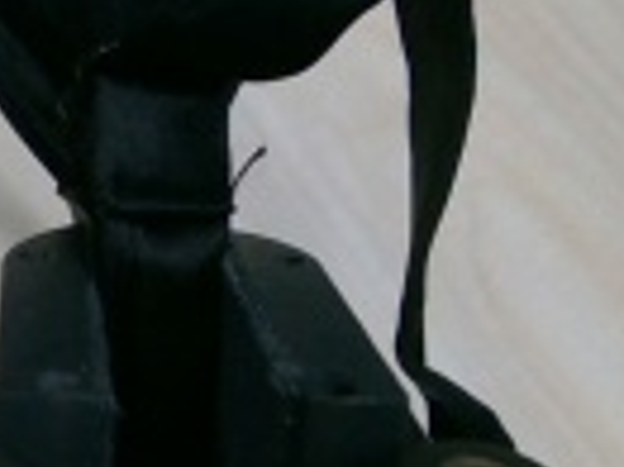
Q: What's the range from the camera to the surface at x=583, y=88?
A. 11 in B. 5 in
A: A. 11 in
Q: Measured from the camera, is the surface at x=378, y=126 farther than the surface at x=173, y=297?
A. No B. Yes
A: B. Yes
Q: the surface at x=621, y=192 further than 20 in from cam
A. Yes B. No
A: B. No
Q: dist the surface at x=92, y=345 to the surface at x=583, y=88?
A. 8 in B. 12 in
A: A. 8 in
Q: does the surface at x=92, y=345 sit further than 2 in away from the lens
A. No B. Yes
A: B. Yes
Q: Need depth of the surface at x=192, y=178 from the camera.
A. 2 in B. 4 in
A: B. 4 in
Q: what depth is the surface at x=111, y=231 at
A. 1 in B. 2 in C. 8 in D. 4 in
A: D. 4 in
